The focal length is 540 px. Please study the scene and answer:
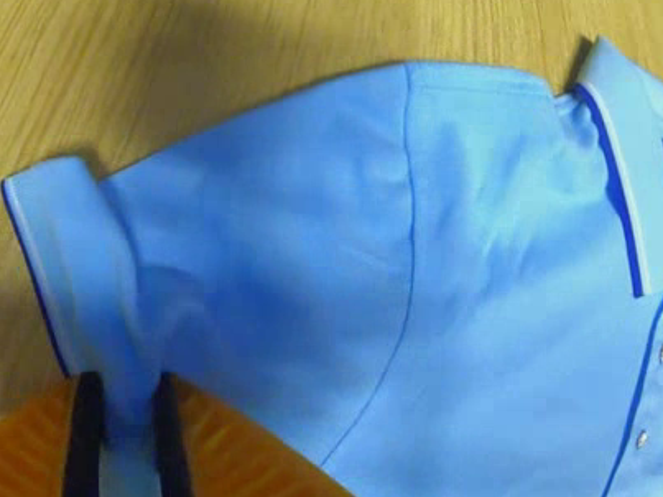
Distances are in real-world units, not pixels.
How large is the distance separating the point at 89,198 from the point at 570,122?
0.643ft

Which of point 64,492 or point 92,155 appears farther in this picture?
point 92,155

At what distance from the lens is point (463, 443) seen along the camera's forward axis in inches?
7.14

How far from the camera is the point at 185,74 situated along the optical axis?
0.152 m

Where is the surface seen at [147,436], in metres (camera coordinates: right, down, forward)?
(-0.047, 0.062, 0.136)

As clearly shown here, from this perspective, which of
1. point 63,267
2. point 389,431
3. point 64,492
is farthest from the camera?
point 389,431

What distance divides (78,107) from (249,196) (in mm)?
61

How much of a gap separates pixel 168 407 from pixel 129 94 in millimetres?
105

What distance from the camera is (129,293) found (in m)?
0.139

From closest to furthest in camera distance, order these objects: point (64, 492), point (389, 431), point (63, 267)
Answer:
point (64, 492)
point (63, 267)
point (389, 431)

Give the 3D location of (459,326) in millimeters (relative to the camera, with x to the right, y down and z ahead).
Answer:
(47, 31, 181)

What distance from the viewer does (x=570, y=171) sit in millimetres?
203

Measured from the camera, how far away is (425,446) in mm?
175

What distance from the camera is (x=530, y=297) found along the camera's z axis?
0.634ft

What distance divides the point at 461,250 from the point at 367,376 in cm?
5.7

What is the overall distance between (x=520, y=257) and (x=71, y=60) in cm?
17.6

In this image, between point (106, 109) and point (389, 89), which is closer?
point (106, 109)

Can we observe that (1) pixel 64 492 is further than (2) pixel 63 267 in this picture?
No

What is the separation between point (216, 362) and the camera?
0.151m

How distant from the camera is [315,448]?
0.160 metres

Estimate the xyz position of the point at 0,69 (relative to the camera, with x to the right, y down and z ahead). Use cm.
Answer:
(-9.9, -6.3, 12.9)

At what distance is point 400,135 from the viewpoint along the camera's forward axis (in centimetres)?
17.6

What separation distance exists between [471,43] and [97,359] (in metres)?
0.188
